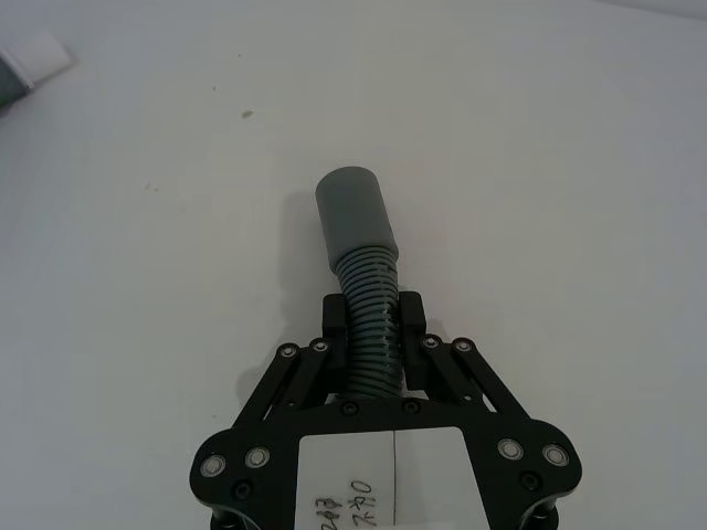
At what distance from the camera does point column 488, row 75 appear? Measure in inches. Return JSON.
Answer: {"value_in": 9.4}
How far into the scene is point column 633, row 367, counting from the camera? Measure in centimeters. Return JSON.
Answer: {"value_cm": 18.2}
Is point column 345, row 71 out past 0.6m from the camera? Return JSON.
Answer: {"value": false}
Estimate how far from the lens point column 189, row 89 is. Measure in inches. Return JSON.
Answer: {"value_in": 9.6}
